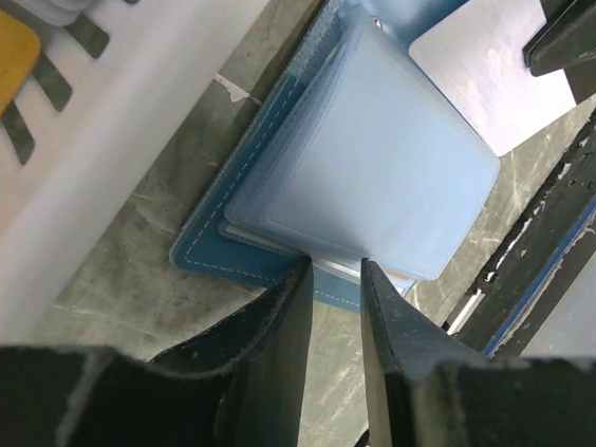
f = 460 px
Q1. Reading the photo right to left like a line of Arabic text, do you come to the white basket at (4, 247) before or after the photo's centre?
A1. after

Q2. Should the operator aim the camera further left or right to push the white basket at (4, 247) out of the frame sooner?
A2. right

